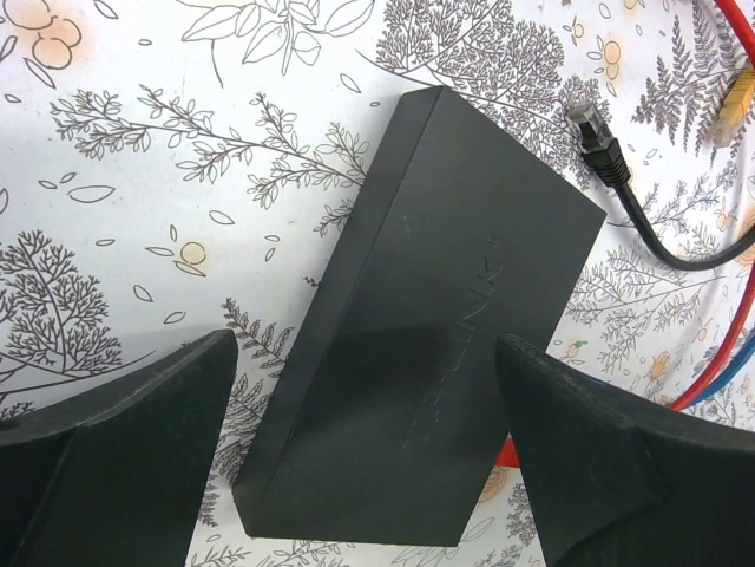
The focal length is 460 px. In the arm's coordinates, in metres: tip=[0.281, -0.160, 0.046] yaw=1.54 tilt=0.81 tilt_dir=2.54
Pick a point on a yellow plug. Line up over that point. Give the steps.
Yellow plug: pixel (733, 115)
Going straight down, the gripper lands at: (360, 341)
Gap right in the picture ≈ 0.240 m
Gap up in the picture ≈ 0.089 m
Picture right, in the arm's axes = (cos(yaw), sin(yaw)) = (cos(1.54), sin(1.54)) = (0.031, 1.000)
Picture up, in the arm's axes = (-sin(yaw), cos(yaw)) = (-1.000, 0.031)
Move = gap right · picture right + gap up · picture up = 0.240 · (0.031, 1.000) + 0.089 · (-1.000, 0.031) = (-0.082, 0.243) m
Goal = tip + move = (0.281, -0.160) + (-0.082, 0.243) = (0.199, 0.083) m
Distance to move = √((-0.082)² + 0.243²) = 0.256 m
Lined up to begin with (within 0.02 m)? 0.256 ≥ 0.02, so no
